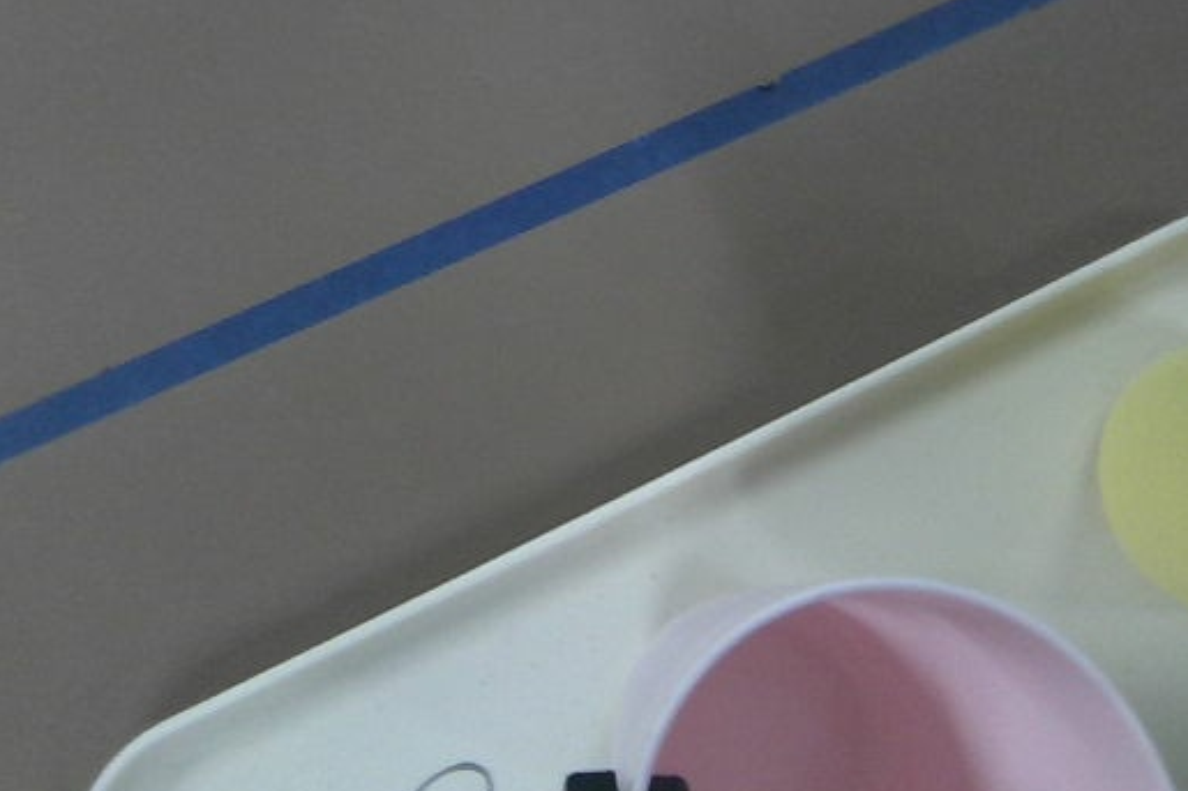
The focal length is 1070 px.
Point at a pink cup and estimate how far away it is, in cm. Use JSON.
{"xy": [863, 692], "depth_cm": 21.6}
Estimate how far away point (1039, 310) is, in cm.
23.2
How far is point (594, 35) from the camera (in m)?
0.26
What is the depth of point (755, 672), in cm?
22.8
